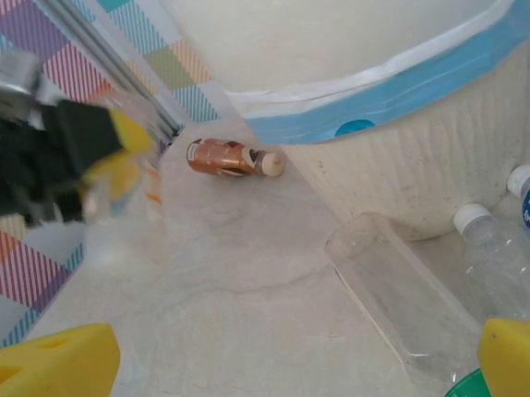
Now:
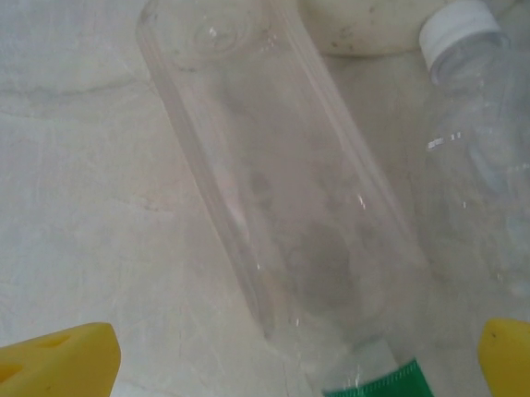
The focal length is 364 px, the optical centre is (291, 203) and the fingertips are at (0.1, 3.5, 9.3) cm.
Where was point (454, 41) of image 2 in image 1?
[467, 223]
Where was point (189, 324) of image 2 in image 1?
out of view
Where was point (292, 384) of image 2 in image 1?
out of view
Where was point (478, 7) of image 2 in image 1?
[475, 207]
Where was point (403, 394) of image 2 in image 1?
[478, 383]
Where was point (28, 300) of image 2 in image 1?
out of view
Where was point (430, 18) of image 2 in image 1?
[454, 216]
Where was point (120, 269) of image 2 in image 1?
[320, 372]
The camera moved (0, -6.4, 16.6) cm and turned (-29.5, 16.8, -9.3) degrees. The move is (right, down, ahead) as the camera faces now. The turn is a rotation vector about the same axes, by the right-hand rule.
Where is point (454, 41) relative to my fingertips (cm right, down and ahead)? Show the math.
Match in image 1: (467, 223)
Lens distortion: small
With the camera's turn undone = (467, 223) rotated by (29.5, -16.8, 9.3) degrees = (367, 51)
Parallax in x = 367 − 454 = -87 px
Pixels from centre = 367 − 291 = 76 px
Depth = (focal length × move right − pixels from centre × move ahead) / parallax = (364 × 0 − 76 × 16.6) / (-87) = (0 − 1261.6) / (-87) = -1261.6 / (-87) = 14.5 cm
Right of the camera = (x − centre x) × depth / focal length = (454 − 291) × 14.5 / 364 = 6.5 cm
Down from the camera = (y − centre y) × depth / focal length = (41 − 203) × 14.5 / 364 = -6.5 cm
From the fingertips = (right, down, depth) − fingertips = (6.5, -6.5, 14.5) − (0.1, 3.5, 9.3) = (6.4, -10.0, 5.2) cm
Would closing now pinch that exact spot? no
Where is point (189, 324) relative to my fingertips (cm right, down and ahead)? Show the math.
Match in image 1: out of view, so can't triangulate
Depth by eye ≈ 16.6 cm
Right of the camera = (x − centre x) × depth / focal length = (189 − 291) × 16.6 / 364 = -4.7 cm
Down from the camera = (y − centre y) × depth / focal length = (324 − 203) × 16.6 / 364 = 5.5 cm
From the fingertips = (right, down, depth) − fingertips = (-4.7, 5.5, 16.6) − (0.1, 3.5, 9.3) = (-4.8, 2.0, 7.3) cm
Would closing now pinch that exact spot? no
